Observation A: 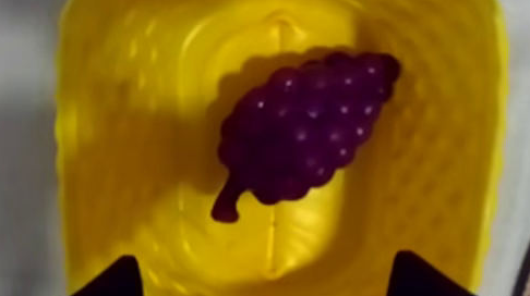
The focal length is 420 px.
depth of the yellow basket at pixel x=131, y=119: 20.5 cm
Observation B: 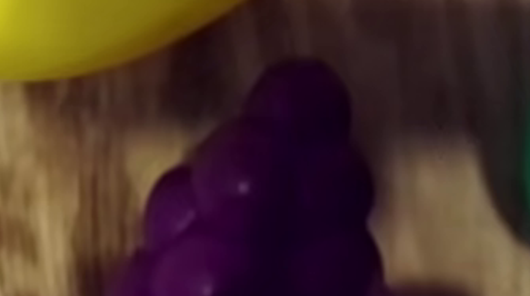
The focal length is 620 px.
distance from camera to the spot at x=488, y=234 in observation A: 16.5 cm
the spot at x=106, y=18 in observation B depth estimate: 12.4 cm
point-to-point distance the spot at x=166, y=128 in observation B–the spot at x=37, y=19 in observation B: 5.0 cm
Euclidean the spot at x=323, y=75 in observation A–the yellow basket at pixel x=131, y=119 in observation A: 10.6 cm
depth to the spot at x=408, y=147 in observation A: 23.3 cm
